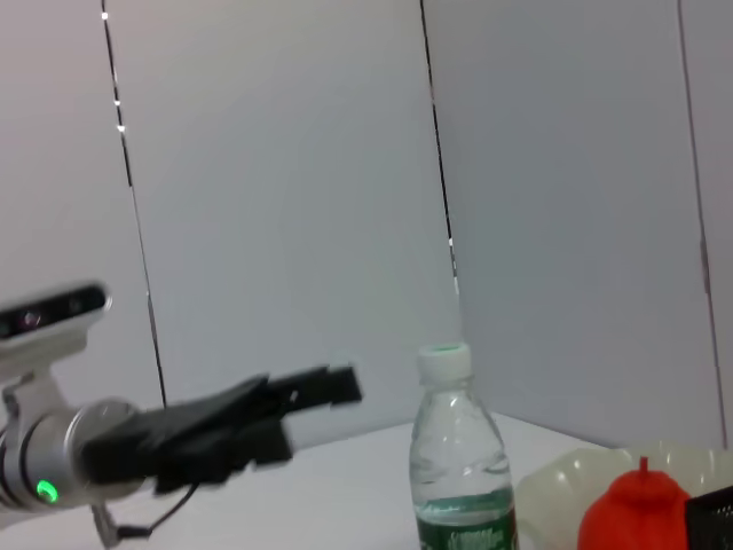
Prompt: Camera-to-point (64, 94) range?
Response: 75.6 cm

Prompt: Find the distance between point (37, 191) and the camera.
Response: 75.2 cm

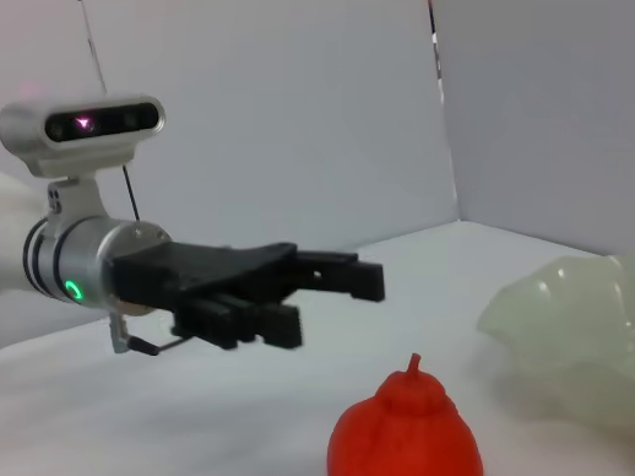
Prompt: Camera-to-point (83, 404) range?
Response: 61.1 cm

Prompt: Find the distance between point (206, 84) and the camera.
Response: 83.5 cm

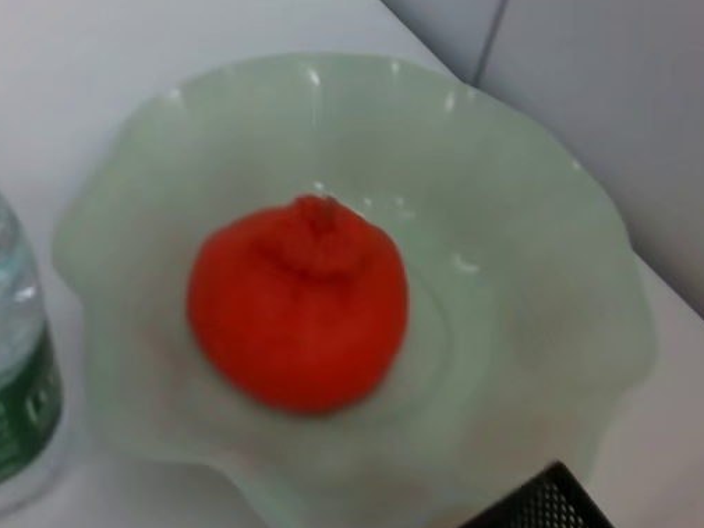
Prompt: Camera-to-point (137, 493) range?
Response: 30.1 cm

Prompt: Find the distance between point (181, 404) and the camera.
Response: 32.3 cm

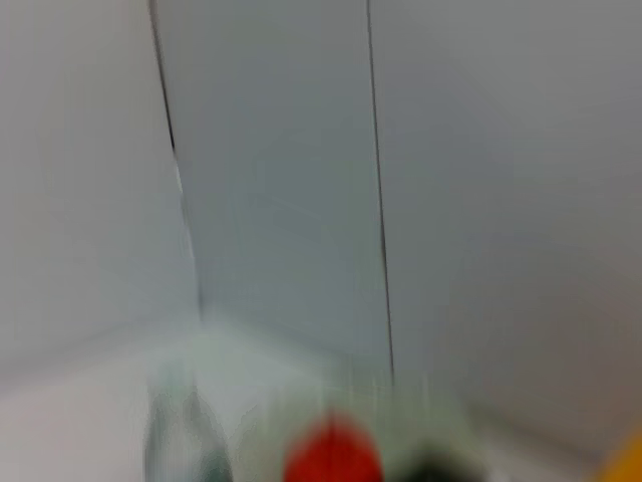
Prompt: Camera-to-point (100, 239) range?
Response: 84.6 cm

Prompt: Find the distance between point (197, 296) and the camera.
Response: 97.0 cm

